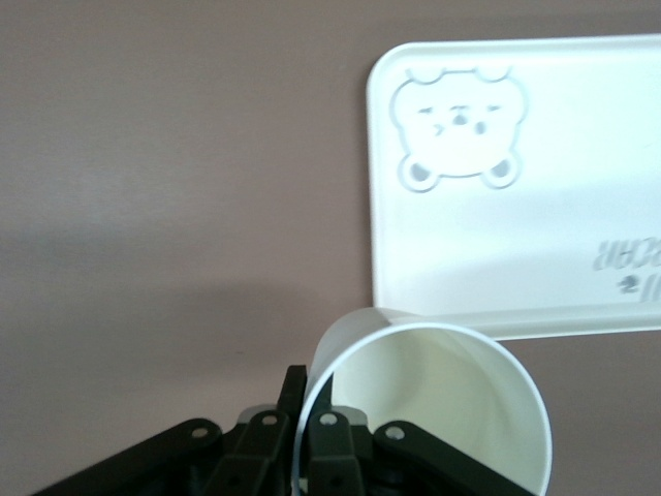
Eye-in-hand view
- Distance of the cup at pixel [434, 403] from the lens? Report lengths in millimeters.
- 190 mm
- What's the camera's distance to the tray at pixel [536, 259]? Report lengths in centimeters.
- 31.3 cm
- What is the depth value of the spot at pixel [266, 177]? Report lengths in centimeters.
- 29.8 cm
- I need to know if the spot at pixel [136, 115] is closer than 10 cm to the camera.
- nope
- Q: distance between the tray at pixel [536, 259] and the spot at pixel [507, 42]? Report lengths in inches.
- 6.4 in
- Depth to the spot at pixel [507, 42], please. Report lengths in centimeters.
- 28.7 cm
